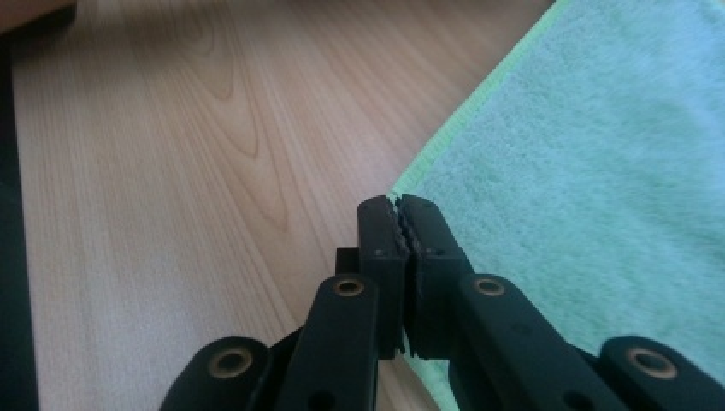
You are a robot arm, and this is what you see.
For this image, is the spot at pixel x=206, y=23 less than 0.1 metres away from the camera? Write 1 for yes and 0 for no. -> 0
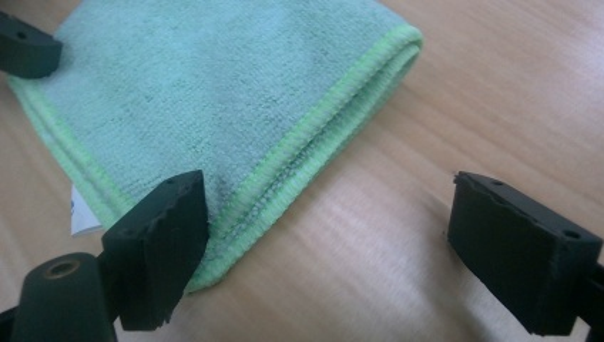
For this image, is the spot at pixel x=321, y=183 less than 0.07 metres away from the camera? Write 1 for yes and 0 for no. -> 0
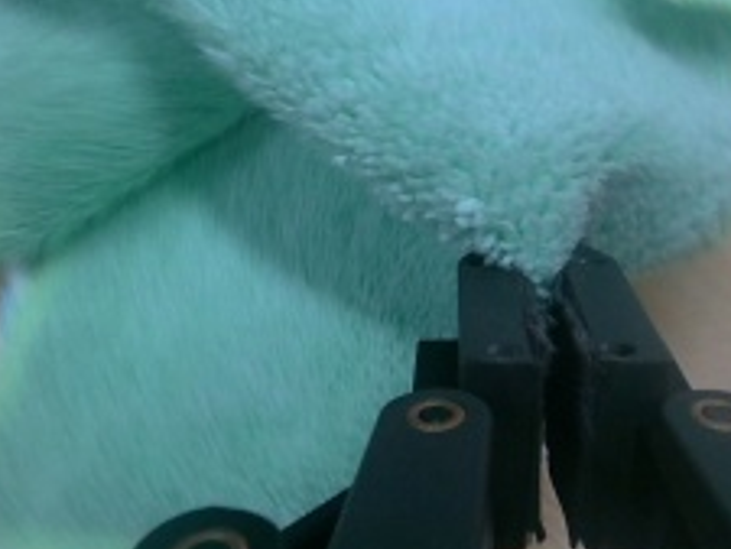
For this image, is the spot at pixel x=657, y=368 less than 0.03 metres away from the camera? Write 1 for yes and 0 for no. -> 0
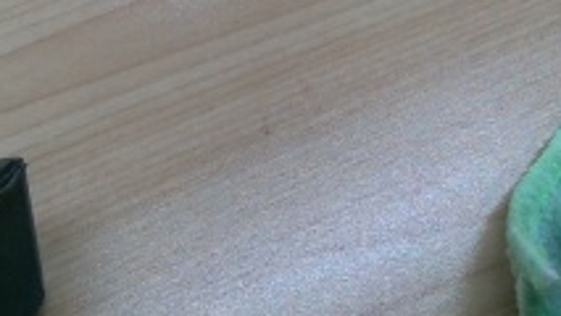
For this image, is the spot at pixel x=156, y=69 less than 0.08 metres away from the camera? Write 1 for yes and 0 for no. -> 0
